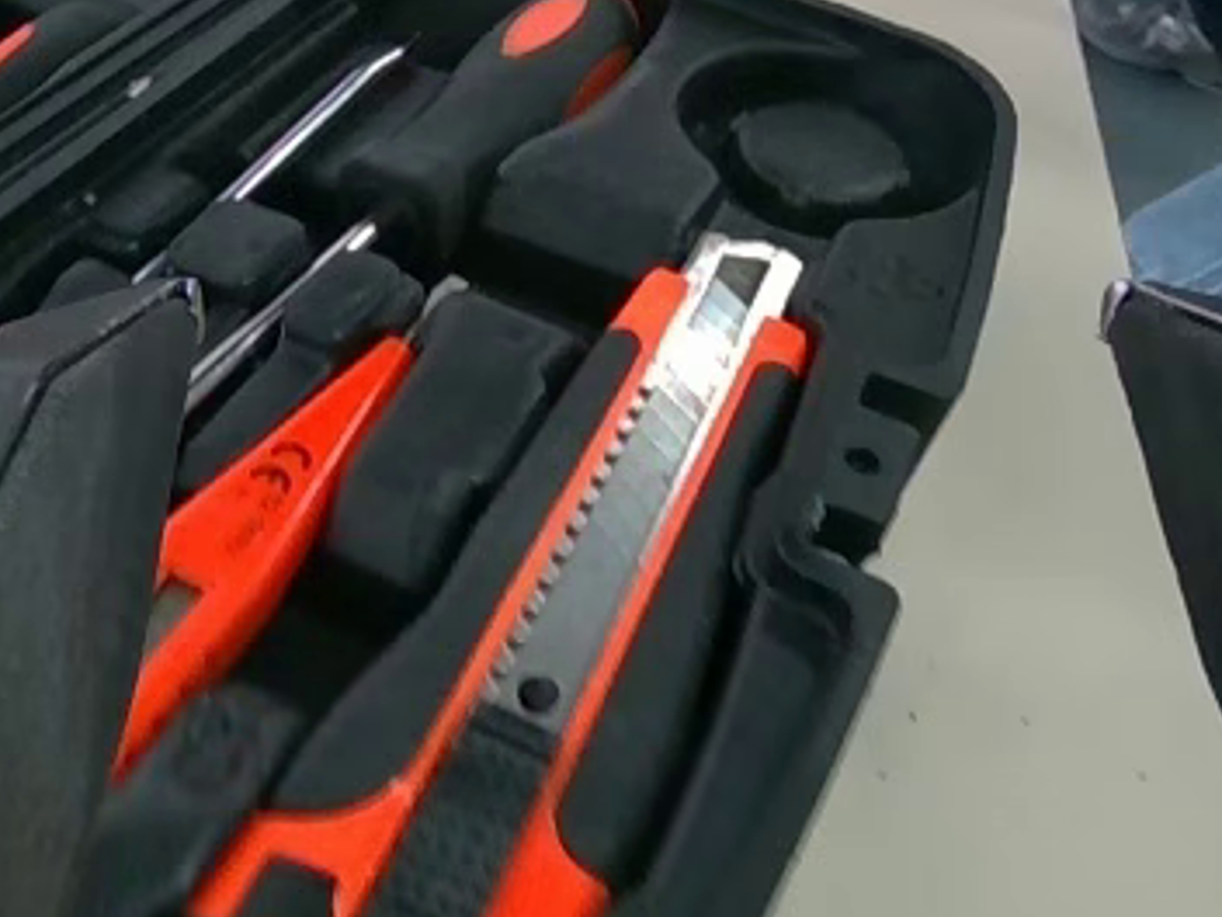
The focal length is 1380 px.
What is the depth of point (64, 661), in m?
0.075
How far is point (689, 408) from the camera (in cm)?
19.5
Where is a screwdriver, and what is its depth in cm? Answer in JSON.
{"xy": [560, 53], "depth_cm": 26.3}
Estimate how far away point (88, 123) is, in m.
0.229
